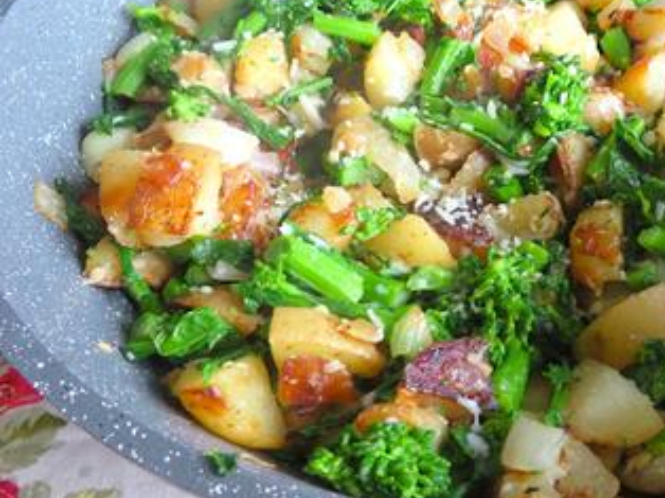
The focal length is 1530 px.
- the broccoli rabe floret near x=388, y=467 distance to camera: 35 cm.
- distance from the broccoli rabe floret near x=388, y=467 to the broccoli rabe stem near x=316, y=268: 7 cm.
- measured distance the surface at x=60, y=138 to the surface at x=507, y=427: 15 cm.
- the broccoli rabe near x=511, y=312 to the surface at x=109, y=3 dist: 15 cm.
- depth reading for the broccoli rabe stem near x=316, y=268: 39 cm.
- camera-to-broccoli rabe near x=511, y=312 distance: 39 cm.
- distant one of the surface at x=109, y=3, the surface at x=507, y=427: The surface at x=109, y=3.
